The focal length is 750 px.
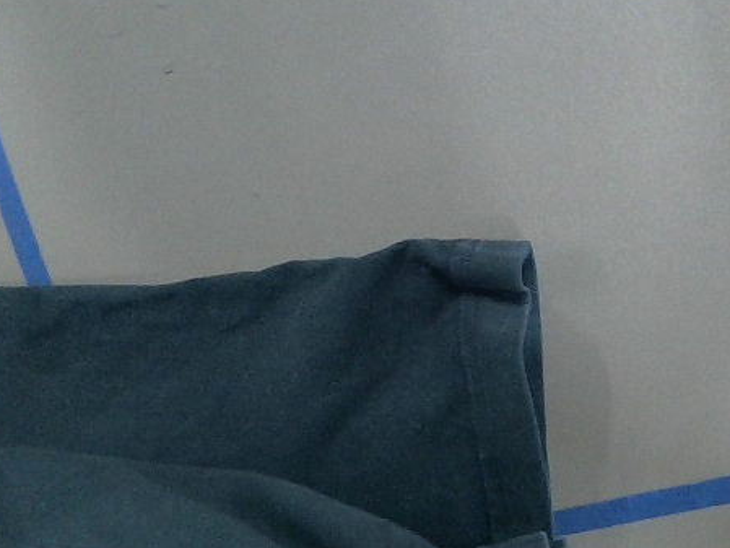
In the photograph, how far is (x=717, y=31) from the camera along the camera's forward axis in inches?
8.92

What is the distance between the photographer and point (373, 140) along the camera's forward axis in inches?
9.94

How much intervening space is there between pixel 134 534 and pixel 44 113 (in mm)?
149

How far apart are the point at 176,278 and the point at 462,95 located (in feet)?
0.388

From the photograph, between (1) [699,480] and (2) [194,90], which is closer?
(1) [699,480]

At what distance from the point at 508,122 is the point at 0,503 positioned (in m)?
0.209

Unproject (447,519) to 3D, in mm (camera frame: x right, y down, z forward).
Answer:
(28, 83, 248)

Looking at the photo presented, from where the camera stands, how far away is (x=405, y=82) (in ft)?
0.815

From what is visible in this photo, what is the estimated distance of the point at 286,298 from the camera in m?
0.257

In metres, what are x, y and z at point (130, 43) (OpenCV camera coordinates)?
(-0.079, -0.078, 0.267)

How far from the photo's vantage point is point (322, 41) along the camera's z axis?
25.3 centimetres

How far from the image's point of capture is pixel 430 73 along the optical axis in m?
0.246

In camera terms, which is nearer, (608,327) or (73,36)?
(608,327)

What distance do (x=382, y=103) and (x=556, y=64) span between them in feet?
0.187

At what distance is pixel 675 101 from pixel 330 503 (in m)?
0.166

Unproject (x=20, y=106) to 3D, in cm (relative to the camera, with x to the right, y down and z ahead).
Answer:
(-12.1, -5.9, 27.9)

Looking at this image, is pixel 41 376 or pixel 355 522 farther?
pixel 41 376

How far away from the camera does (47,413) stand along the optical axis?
11.03 inches

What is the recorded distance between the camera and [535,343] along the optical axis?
0.789 ft

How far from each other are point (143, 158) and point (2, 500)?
4.88 inches

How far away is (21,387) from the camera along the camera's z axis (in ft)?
0.922
